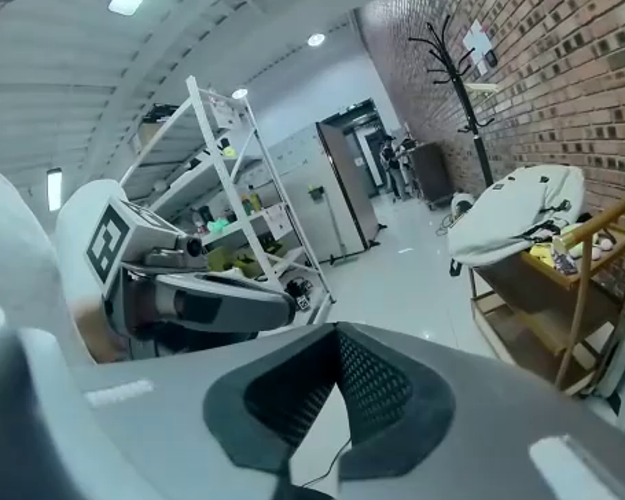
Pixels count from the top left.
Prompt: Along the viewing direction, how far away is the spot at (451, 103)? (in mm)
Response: 1534

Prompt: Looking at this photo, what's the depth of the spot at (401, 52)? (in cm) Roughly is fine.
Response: 212

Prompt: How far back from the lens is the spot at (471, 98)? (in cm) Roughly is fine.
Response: 111

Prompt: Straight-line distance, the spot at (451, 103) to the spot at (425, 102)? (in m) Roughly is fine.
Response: 1.00

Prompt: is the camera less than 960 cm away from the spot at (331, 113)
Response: yes

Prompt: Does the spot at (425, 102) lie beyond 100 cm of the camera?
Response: yes

